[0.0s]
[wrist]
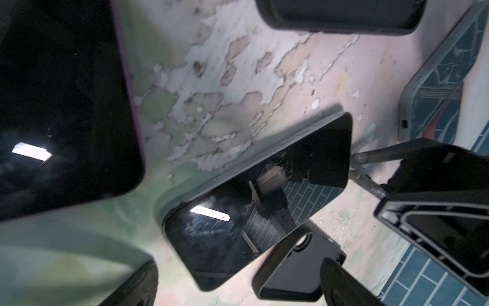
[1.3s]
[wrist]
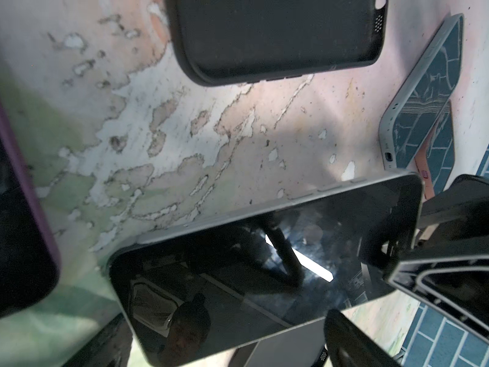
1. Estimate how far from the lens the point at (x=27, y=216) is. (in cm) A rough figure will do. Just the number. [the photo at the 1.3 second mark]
6
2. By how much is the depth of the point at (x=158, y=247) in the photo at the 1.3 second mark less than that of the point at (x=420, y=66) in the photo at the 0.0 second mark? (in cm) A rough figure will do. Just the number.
9
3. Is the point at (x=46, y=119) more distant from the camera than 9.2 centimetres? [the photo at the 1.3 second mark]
no
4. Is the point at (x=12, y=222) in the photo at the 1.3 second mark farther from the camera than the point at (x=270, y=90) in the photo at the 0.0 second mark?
no
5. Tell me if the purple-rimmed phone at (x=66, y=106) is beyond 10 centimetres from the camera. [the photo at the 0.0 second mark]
no
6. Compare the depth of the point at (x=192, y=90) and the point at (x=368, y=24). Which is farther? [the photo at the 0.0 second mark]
point at (x=368, y=24)
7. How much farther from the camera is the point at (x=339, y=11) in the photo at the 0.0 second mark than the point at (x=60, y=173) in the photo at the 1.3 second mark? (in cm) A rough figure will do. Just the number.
3
